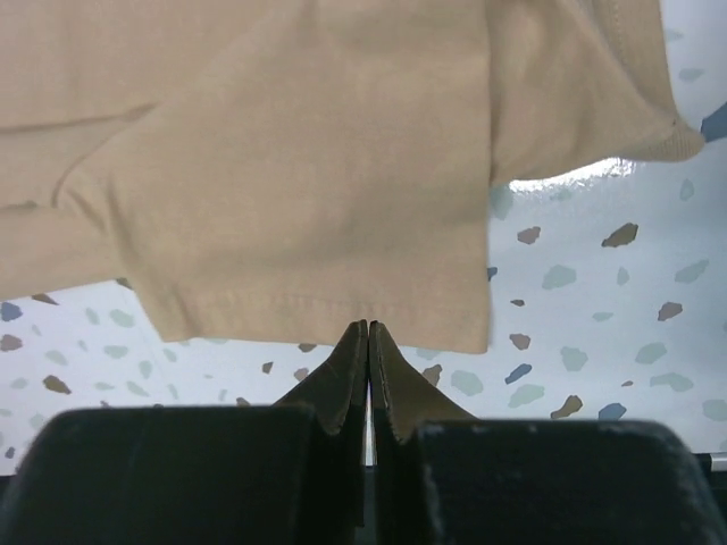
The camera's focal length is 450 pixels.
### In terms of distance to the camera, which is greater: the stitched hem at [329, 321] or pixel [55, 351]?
pixel [55, 351]

